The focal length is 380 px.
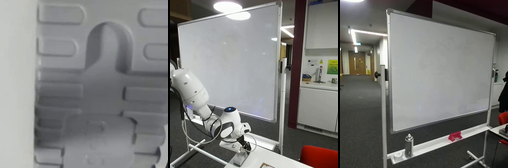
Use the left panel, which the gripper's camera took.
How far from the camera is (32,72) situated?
7.91 inches

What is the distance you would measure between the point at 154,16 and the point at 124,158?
2.30 inches

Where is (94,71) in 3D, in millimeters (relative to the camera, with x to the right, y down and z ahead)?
(4, -5, 141)

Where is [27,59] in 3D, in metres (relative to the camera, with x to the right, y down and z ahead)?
(-0.030, -0.013, 0.196)

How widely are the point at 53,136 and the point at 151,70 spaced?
1.81 inches

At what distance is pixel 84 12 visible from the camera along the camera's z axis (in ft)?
0.434

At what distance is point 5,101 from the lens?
211mm

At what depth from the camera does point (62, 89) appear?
141 mm

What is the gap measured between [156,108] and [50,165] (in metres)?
0.049

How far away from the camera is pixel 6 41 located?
190 mm

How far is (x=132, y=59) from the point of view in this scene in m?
0.139

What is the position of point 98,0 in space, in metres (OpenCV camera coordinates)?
(0.005, -0.029, 0.133)

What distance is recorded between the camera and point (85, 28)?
133 mm

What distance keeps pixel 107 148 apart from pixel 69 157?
0.016 m

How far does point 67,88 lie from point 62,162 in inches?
1.38

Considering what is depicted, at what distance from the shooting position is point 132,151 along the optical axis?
0.156 metres

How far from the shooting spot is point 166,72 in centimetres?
14.3
